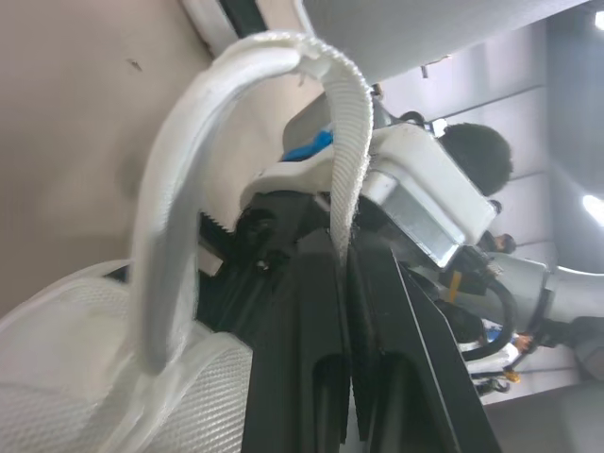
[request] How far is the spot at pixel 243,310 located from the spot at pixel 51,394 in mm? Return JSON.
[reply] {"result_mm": 69}
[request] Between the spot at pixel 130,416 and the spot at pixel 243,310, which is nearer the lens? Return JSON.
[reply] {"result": "spot at pixel 130,416"}
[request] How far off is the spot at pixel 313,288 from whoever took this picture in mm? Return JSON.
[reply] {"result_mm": 67}
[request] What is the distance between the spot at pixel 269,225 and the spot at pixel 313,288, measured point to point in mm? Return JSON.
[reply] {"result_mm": 82}
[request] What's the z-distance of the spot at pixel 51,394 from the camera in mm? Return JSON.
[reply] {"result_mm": 75}
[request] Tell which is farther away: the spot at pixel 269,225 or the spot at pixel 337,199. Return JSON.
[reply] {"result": "spot at pixel 269,225"}
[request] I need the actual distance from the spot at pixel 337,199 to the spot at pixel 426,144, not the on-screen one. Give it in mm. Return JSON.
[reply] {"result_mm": 44}
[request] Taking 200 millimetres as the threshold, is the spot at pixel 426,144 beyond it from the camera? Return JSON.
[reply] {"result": false}
